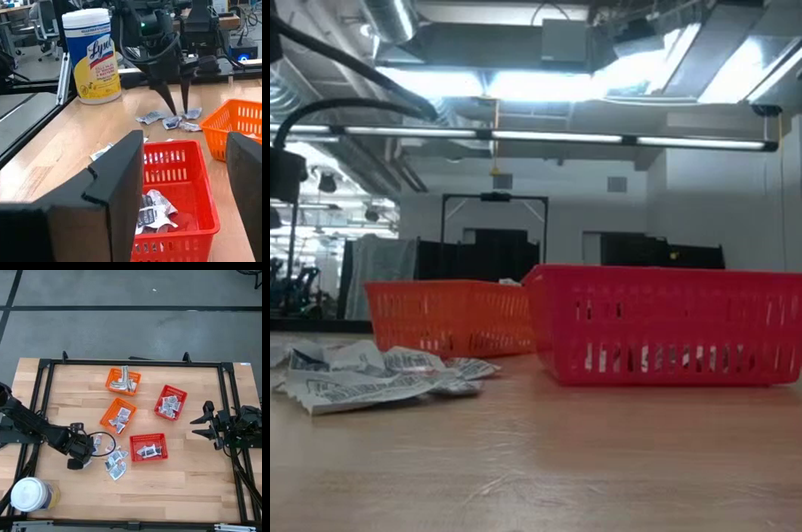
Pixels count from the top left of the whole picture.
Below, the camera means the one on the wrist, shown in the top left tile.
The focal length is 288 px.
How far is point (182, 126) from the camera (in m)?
0.582
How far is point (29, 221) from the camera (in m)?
0.035
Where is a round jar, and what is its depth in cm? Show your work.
Pixel: (90, 53)
Edges: (85, 10), (101, 102)
Size in the image = sqrt((101 - 85)^2 + (102 - 10)^2) = 93 px
True size: about 22.9 cm
Depth = focal length * true size / size in the image = 288 * 22.9 / 93 = 70.9 cm
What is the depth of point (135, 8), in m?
0.469
